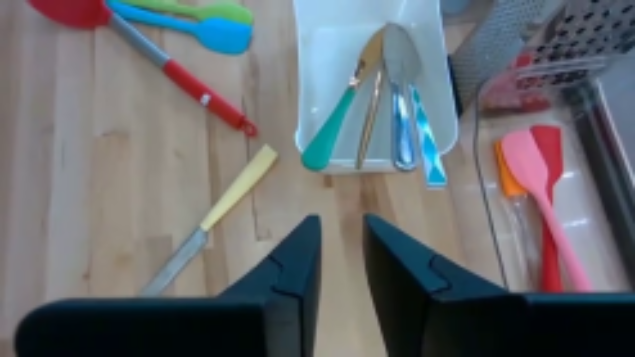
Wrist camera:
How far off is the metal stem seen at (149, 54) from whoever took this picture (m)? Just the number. 0.379
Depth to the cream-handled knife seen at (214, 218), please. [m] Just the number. 0.333
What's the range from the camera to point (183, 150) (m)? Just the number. 0.357
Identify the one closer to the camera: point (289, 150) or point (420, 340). point (420, 340)
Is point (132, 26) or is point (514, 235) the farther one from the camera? point (132, 26)
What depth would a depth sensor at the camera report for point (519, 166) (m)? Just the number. 0.328
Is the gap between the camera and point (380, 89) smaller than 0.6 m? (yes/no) Yes.
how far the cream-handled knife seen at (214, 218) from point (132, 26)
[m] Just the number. 0.267
